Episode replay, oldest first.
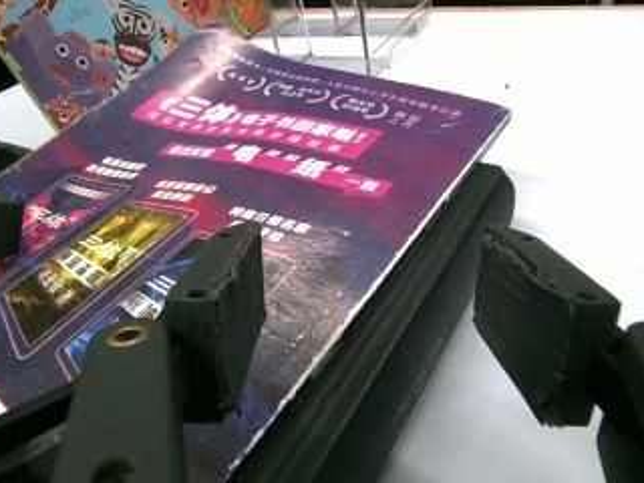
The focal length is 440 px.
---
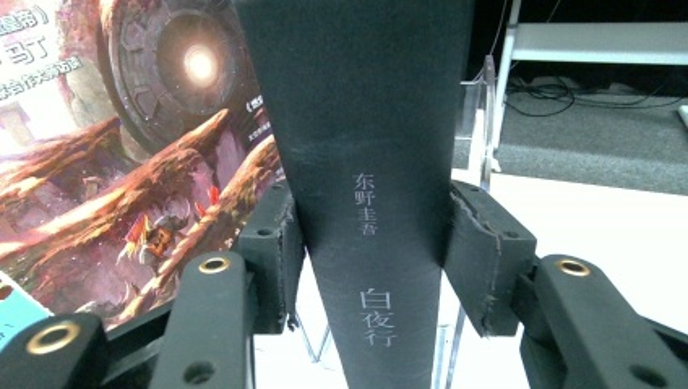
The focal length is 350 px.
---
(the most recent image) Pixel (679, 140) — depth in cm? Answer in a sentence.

Pixel (679, 140) sits about 139.4 centimeters away.

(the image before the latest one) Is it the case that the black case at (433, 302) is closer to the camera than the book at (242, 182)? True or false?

true

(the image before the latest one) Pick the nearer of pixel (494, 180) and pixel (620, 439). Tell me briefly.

Pixel (620, 439), it seems.

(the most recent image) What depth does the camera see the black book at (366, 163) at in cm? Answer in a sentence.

The depth is 7.5 centimeters.

